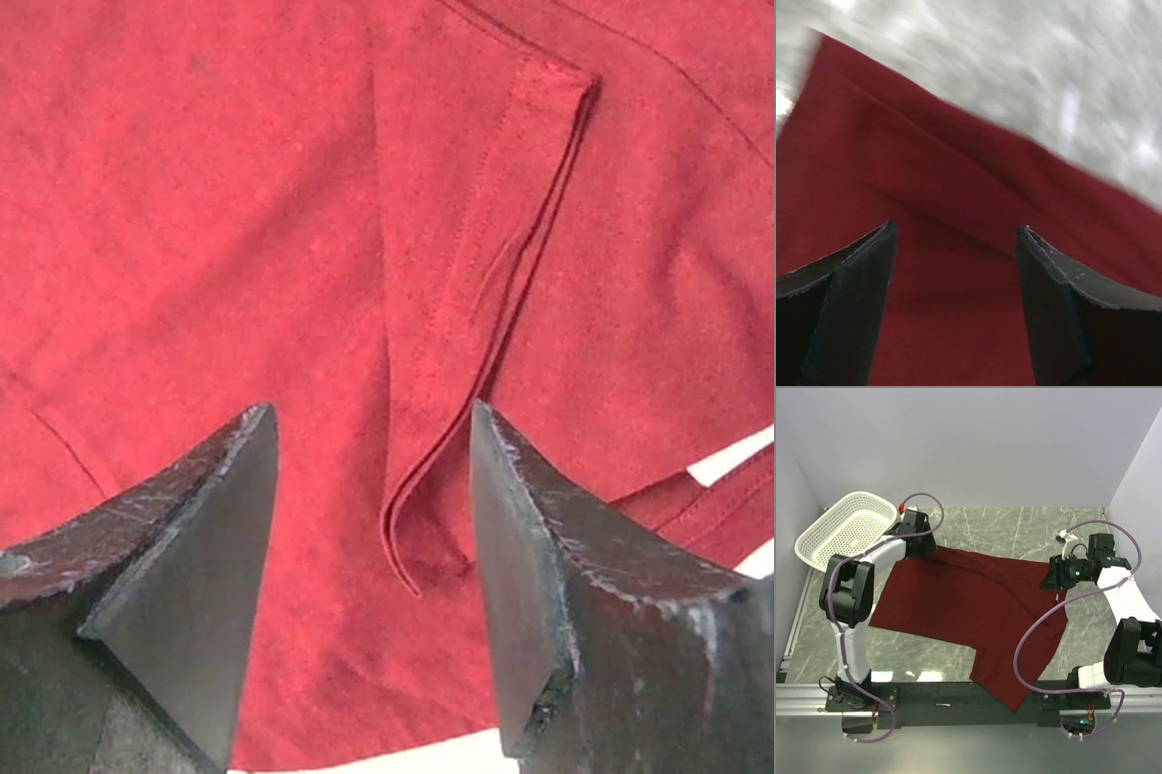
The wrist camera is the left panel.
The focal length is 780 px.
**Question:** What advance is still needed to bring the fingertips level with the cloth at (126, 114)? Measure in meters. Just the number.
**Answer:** 0.180

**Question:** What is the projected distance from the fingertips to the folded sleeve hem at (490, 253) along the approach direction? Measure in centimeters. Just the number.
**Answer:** 9.9

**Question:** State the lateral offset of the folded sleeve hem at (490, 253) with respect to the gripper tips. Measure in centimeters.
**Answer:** right 3.4

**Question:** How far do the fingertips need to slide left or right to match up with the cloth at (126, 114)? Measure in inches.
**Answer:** left 4.1

